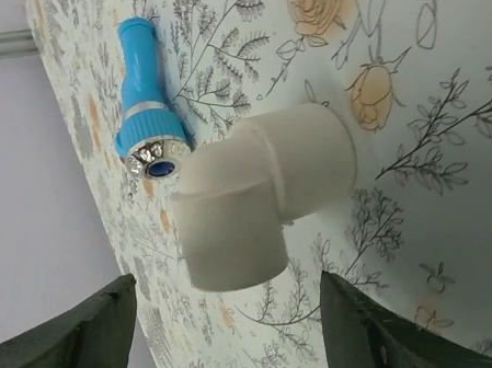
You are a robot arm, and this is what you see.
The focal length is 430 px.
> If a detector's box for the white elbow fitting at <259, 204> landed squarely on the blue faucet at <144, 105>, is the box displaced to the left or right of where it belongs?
left
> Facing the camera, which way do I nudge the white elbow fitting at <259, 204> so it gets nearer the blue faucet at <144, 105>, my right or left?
right
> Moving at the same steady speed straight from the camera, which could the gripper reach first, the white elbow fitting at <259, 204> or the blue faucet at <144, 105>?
the white elbow fitting
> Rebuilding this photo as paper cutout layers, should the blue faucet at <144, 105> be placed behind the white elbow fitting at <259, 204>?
yes
